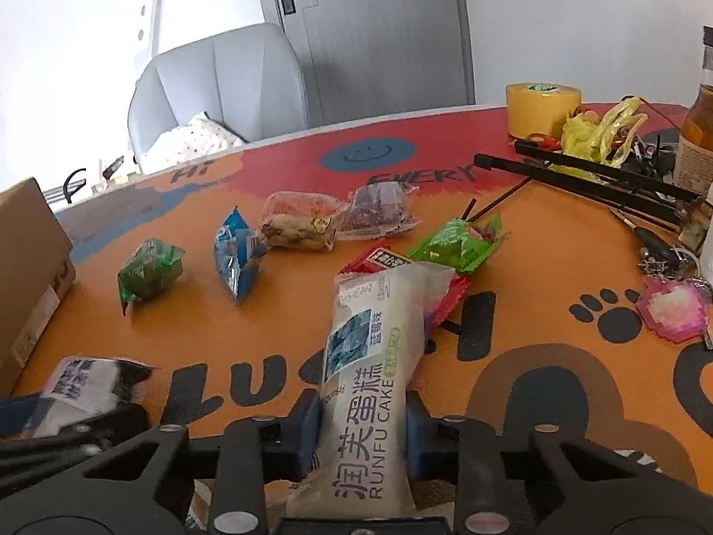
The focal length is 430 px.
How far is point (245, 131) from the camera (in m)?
1.019
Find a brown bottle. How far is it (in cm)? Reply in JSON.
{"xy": [706, 119], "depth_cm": 22.5}
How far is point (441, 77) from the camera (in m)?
1.799
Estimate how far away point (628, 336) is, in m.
0.185
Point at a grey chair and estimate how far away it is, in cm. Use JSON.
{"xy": [219, 90], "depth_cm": 98.1}
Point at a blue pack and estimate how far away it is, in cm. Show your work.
Pixel: (236, 257)
Endpoints: (217, 272), (258, 237)
Apparent span = sqrt((258 - 217)^2 + (272 - 237)^2) = 54 px
Physical span ≈ 3.4 cm
Distance from the camera = focal length * physical span / apparent span = 430 * 3.4 / 54 = 27.1 cm
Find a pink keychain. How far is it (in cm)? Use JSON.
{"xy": [675, 311], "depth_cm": 18.2}
